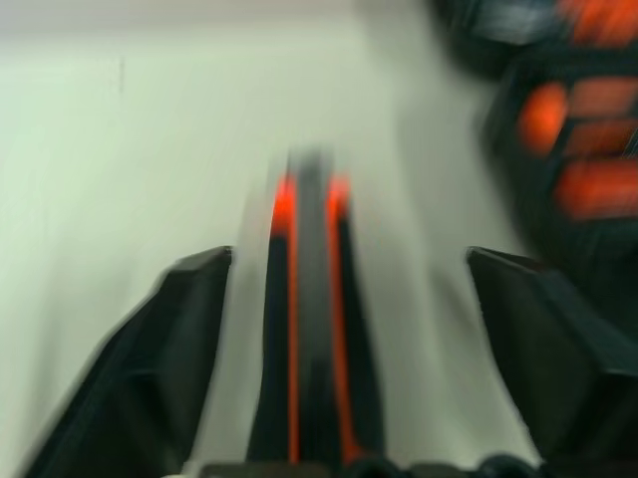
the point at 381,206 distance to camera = 13 cm.
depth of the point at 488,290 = 9 cm.
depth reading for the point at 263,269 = 12 cm.
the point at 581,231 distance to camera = 11 cm.
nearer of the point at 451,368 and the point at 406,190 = The point at 451,368.
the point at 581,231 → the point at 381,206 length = 6 cm.
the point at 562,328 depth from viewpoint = 6 cm.
